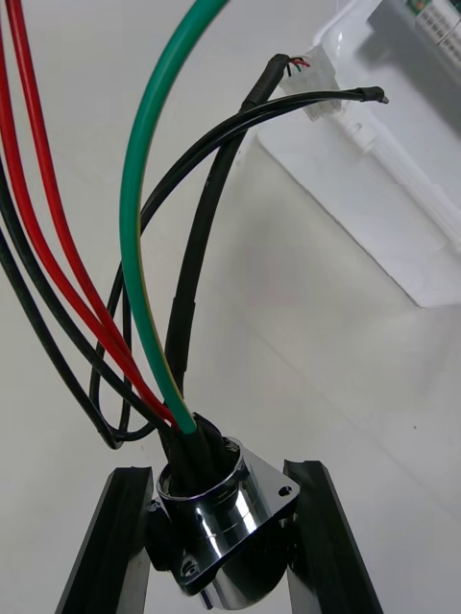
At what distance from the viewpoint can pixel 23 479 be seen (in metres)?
0.217

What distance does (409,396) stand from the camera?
0.328 metres

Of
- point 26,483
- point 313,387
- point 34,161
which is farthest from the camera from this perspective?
point 313,387

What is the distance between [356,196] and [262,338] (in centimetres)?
14.6

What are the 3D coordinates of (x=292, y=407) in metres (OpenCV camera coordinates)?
(0.049, 0.077, 0.286)

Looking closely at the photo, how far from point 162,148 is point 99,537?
0.281 m

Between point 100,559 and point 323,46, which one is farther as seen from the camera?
point 323,46

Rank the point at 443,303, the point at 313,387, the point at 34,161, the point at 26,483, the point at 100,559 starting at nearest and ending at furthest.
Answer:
the point at 100,559
the point at 26,483
the point at 34,161
the point at 313,387
the point at 443,303

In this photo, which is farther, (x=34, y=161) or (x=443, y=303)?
(x=443, y=303)

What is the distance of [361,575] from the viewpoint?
0.212ft

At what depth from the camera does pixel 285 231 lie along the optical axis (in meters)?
0.315

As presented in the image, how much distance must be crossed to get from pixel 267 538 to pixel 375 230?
30.5 centimetres

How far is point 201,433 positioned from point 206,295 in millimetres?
194

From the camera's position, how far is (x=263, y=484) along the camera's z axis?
9.2 cm

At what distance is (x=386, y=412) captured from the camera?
0.316m

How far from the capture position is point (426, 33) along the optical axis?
20.7cm

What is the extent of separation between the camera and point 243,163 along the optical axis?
314 mm

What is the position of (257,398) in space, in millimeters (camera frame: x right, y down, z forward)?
(22, 69, 278)

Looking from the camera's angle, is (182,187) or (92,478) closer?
(92,478)

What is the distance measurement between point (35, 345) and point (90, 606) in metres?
0.204

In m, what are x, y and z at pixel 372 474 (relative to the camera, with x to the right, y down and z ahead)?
(0.116, 0.136, 0.299)

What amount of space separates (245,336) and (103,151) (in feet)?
0.575

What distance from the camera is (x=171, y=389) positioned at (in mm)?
87
